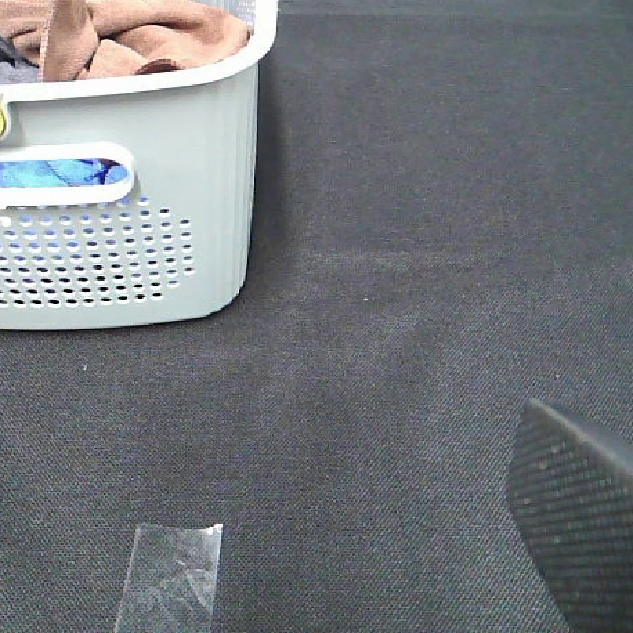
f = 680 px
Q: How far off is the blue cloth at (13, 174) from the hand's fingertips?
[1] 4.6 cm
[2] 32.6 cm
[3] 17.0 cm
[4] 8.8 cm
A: 2
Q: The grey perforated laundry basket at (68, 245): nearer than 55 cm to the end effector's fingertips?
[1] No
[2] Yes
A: 2
